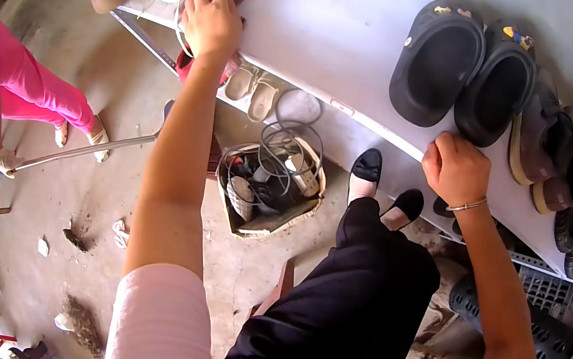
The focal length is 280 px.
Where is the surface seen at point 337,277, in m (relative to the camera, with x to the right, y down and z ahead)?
(0.085, 0.162, 0.438)

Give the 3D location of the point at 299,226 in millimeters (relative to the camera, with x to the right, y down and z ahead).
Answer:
(50, 178, 1050)

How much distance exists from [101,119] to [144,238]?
123.9 cm

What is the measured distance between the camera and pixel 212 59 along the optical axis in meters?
0.316

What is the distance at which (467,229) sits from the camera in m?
0.315

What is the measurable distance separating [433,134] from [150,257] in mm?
373

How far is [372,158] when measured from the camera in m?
0.809

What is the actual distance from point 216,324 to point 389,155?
97.6cm

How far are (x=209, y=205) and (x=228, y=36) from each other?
79.7 cm

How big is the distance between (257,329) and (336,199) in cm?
68.2

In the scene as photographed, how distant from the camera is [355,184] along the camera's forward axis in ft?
2.710

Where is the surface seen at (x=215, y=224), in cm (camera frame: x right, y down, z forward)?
(-27.6, 17.1, 104.5)

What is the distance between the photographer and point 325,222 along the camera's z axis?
103.9 cm

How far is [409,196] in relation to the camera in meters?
0.809

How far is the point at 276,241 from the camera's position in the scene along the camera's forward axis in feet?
3.419

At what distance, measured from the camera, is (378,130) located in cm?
36.4

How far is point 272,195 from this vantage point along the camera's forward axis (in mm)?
814

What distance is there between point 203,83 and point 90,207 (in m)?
1.206
